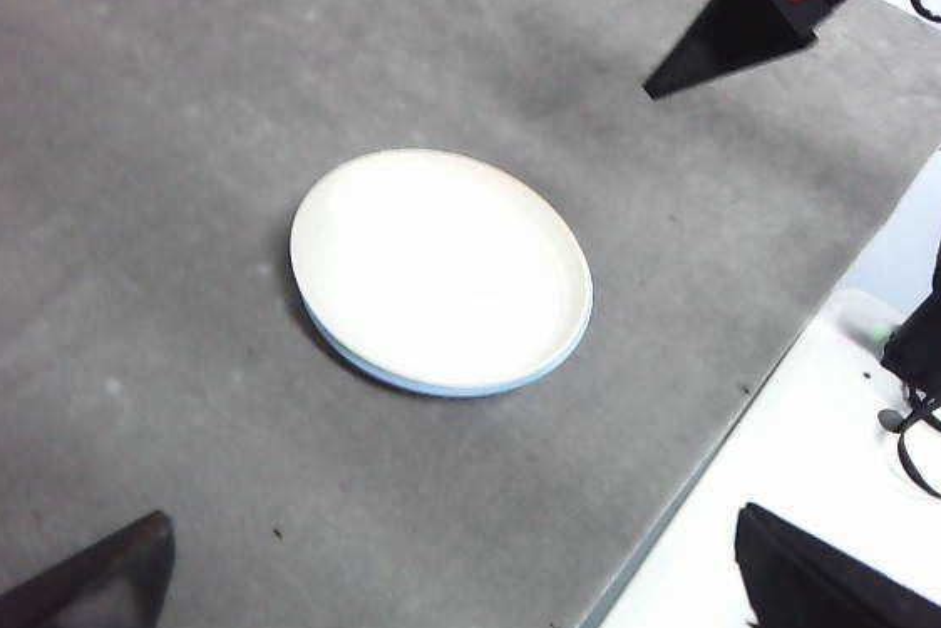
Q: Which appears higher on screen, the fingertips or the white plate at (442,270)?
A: The white plate at (442,270).
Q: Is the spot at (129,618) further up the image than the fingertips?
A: No.
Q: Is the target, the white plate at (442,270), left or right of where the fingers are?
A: Left.
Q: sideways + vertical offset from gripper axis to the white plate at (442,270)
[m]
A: Left: 0.012 meters, then down: 0.065 meters.
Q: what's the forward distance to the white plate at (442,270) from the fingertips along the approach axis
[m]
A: 0.408 meters.
